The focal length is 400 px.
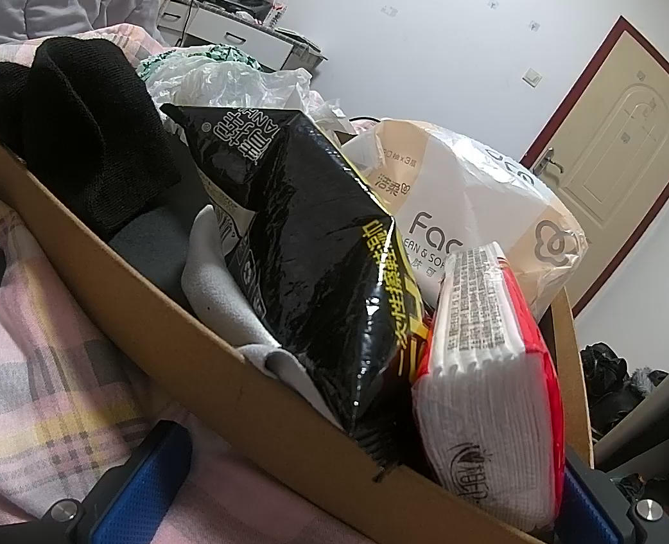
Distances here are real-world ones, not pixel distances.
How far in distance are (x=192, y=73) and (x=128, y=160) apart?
7.7 cm

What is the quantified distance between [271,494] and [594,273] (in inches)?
110.88

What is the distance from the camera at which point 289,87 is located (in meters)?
0.196

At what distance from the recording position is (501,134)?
7.157 ft

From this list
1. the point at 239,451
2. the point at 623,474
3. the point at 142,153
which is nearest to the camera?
the point at 239,451

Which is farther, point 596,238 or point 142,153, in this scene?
point 596,238

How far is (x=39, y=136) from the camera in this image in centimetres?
12.6

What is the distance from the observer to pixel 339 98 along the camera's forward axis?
231.1 cm

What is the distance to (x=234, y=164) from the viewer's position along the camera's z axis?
12.4 centimetres

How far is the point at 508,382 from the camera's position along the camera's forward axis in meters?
0.069

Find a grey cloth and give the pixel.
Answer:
(221, 288)

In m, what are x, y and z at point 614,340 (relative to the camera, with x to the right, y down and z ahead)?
(1.682, 0.369, 1.946)

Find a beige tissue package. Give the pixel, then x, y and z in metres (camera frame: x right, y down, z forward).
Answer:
(484, 197), at (0.090, -0.047, 0.228)

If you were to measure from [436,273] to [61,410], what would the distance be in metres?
0.199

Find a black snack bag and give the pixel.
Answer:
(317, 261)

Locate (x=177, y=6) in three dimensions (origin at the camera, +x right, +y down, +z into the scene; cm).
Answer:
(-88.7, -152.3, 176.0)

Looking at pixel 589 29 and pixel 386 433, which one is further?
pixel 589 29

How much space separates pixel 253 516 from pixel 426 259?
173 mm

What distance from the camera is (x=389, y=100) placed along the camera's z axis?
2259mm

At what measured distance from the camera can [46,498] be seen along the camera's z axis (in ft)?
0.226

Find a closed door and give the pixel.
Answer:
[630,140]
